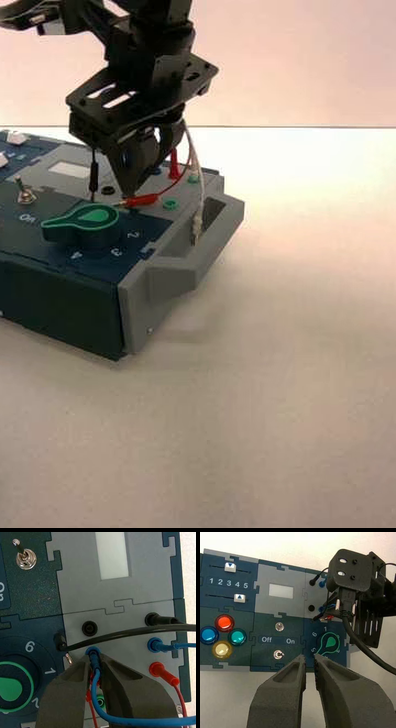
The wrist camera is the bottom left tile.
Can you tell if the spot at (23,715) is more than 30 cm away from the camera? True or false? False.
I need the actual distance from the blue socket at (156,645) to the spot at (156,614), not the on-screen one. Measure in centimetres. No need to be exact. About 3 cm.
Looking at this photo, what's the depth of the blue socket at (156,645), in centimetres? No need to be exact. About 15 cm.
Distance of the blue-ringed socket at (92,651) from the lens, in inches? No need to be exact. About 6 in.
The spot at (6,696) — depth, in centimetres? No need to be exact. About 13 cm.
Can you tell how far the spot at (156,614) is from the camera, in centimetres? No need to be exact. About 15 cm.
